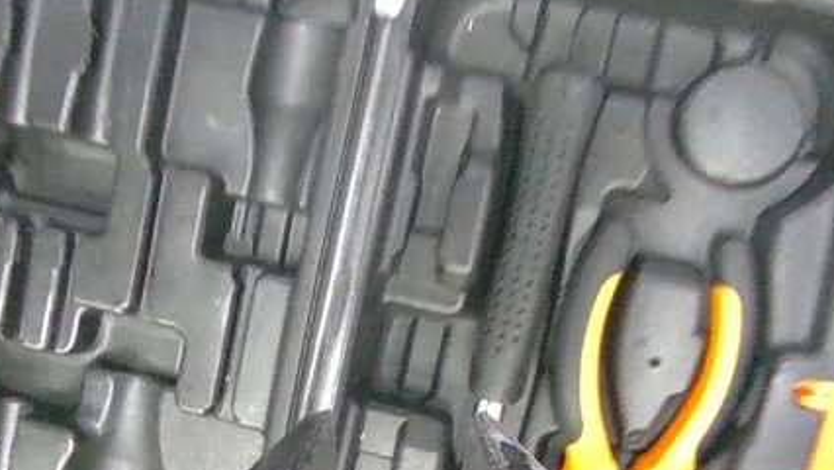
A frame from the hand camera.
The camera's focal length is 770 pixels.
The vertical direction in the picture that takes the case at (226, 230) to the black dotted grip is up.
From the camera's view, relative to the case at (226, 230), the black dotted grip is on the right.
